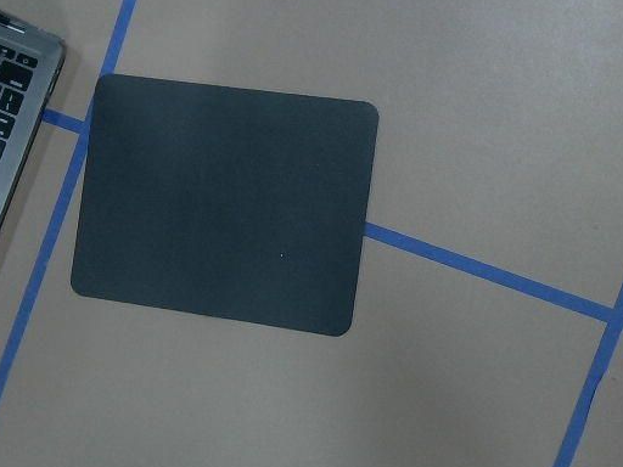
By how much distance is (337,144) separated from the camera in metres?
0.39

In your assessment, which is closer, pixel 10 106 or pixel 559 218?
pixel 559 218

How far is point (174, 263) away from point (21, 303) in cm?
12.3

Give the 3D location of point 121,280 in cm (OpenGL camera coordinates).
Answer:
(-13.9, -3.4, -41.4)

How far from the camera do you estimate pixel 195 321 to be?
408 mm

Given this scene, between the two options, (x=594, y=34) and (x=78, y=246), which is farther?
(x=78, y=246)

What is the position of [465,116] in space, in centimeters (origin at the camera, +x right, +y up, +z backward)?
(10.5, 8.0, -38.1)

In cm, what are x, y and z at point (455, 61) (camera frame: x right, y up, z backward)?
(9.9, 11.8, -38.1)

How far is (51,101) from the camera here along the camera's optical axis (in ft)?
1.38

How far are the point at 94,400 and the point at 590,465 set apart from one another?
0.35m

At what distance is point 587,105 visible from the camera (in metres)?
0.37

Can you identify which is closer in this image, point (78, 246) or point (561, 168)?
point (561, 168)

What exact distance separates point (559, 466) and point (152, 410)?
0.934 feet

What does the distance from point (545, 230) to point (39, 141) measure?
370 millimetres

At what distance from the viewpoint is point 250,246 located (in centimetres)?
40.1

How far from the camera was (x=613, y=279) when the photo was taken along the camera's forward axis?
0.37m

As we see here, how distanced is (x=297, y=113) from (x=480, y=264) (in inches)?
6.46

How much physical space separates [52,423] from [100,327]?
81mm

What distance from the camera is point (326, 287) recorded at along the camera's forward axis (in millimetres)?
394

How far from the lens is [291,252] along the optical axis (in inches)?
15.64

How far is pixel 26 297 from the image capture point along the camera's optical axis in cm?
42.4
